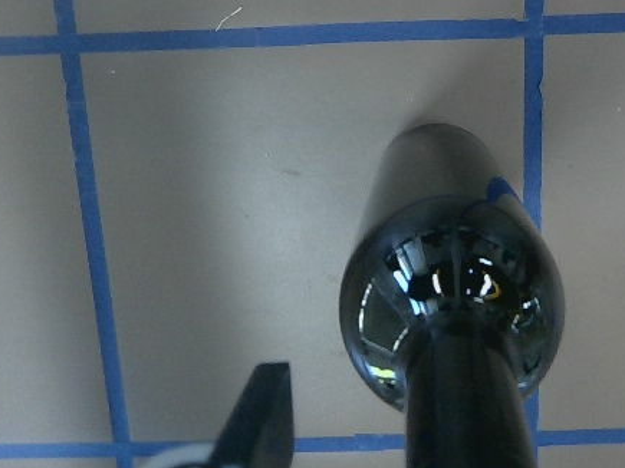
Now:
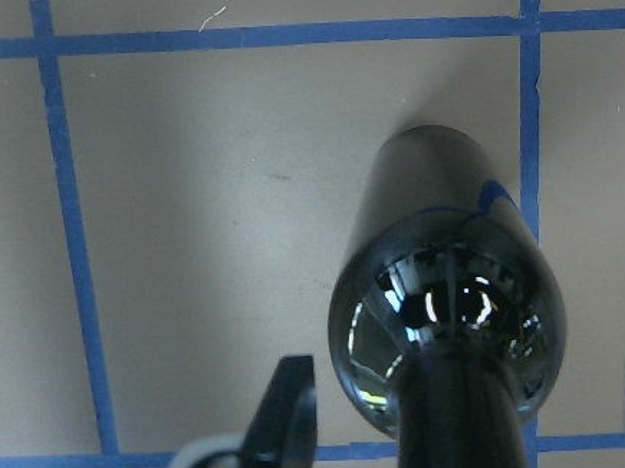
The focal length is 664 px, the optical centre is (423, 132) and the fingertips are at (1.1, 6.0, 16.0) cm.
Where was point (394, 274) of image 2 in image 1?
[401, 255]
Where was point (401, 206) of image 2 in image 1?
[408, 194]
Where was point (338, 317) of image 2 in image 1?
[349, 299]
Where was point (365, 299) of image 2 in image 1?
[374, 279]
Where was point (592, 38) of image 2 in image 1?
[594, 40]
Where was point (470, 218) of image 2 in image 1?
[475, 204]
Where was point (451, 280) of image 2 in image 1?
[456, 260]
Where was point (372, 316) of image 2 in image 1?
[381, 295]
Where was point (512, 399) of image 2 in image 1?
[513, 372]
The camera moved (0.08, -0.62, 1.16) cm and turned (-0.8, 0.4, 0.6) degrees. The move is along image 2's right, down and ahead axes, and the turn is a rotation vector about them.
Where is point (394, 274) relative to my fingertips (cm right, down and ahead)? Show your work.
In image 1: (401, 255)
Lens distortion: small
Corrected for the turn = (401, 255) rotated by (0.8, -0.4, -0.6) degrees = (398, 246)
Parallax in y = 246 - 274 = -28 px
Pixels from centre = 246 - 132 = 114 px
Depth = (focal length · move down - pixels from centre · move ahead) / parallax = (664 · (-0.62) - 114 · 1.16) / (-28) = (-411.68 - 132.24) / (-28) = -543.92 / (-28) = 19.4 cm
Right of the camera = (x - centre x) · depth / focal length = (394 - 423) · 19.4 / 664 = -0.8 cm
Down from the camera = (y - centre y) · depth / focal length = (274 - 132) · 19.4 / 664 = 4.1 cm
From the fingertips = (right, down, depth) - fingertips = (-0.8, 4.1, 19.4) - (1.1, 6.0, 16.0) = (-1.9, -1.9, 3.4) cm
Between the fingers? no
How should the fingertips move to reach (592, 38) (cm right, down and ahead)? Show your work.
In image 1: (594, 40)
Lens distortion: small
Corrected for the turn = (594, 40) rotated by (0.8, -0.4, -0.6) degrees = (588, 29)
Parallax in y = 29 - 38 = -9 px, too small to triangulate
Estimated depth ≈ 33.1 cm
Right of the camera = (x - centre x) · depth / focal length = (592 - 423) · 33.1 / 664 = 8.4 cm
Down from the camera = (y - centre y) · depth / focal length = (38 - 132) · 33.1 / 664 = -4.7 cm
From the fingertips = (right, down, depth) - fingertips = (8.4, -4.7, 33.1) - (1.1, 6.0, 16.0) = (7.3, -10.7, 17.1) cm
Between the fingers? no
